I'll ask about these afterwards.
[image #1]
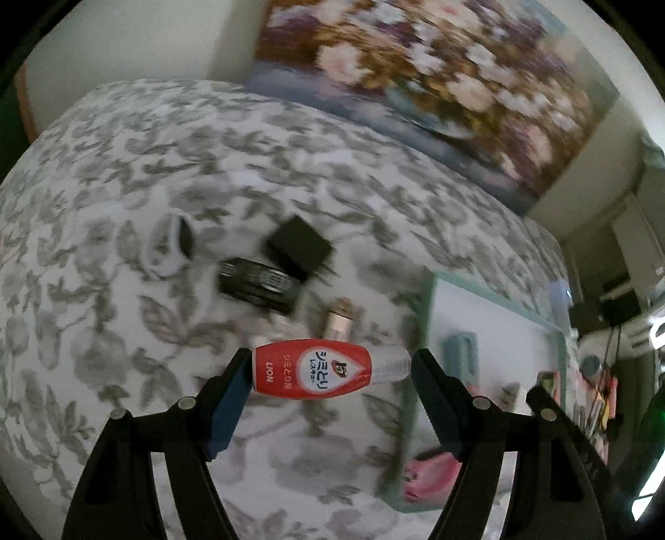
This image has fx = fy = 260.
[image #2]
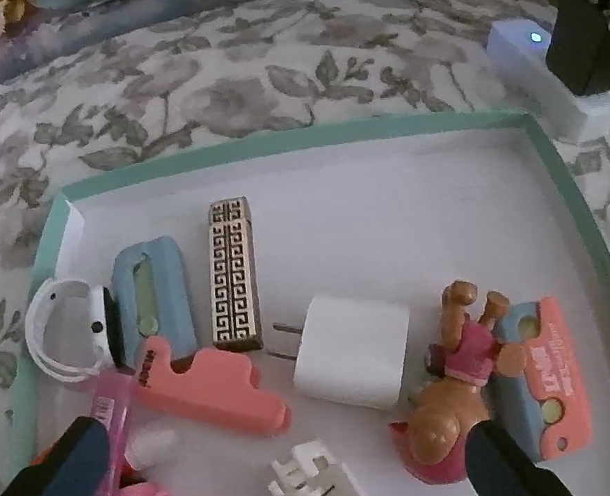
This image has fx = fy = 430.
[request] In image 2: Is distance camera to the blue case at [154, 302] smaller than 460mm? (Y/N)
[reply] Y
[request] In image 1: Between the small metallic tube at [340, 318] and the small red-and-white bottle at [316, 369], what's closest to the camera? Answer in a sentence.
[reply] Comparing the small metallic tube at [340, 318] and the small red-and-white bottle at [316, 369], the smaller distance from the camera belongs to the small red-and-white bottle.
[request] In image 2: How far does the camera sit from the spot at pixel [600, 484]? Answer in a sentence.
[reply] The spot at pixel [600, 484] appears at a camera distance of 138mm.
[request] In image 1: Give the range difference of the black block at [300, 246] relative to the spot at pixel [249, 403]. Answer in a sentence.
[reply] The offset in depth of the black block at [300, 246] relative to the spot at pixel [249, 403] is 35mm.
